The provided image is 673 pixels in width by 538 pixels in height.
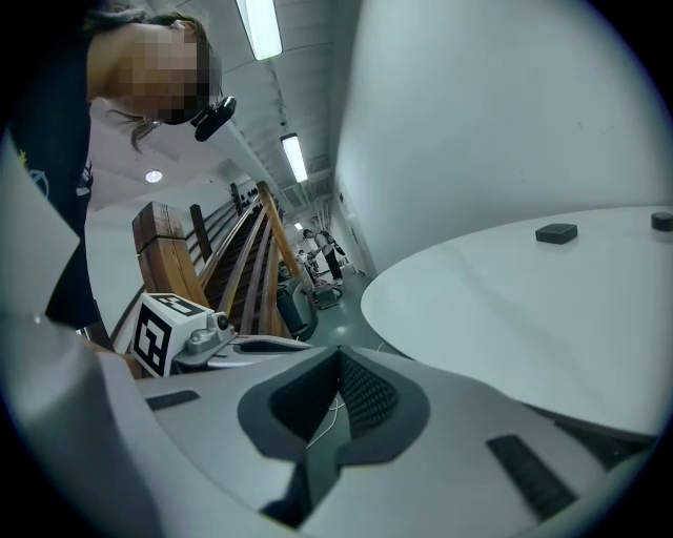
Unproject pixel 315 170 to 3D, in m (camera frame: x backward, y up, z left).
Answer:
(-2.754, 1.841, 0.436)

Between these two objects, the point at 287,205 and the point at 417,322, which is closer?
the point at 417,322

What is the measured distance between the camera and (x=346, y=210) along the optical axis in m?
3.064

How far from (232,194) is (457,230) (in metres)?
5.585

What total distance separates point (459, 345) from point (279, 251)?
2.535 meters

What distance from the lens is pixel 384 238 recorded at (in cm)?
183.7

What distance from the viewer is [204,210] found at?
8.808ft

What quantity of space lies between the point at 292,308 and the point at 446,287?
1.724 m

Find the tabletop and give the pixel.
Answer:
(505, 304)

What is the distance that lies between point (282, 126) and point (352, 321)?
8.994 feet

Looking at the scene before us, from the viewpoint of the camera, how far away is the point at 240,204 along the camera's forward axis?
420.9 centimetres

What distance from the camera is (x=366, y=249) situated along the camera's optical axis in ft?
9.381

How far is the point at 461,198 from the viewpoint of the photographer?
1.996ft

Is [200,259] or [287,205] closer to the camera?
[200,259]

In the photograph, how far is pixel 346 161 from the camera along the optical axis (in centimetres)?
190.3

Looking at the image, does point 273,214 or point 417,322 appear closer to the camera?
point 417,322

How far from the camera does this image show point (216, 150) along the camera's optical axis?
10.721ft

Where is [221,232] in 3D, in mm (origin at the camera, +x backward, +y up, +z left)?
(-2954, 730, 2572)
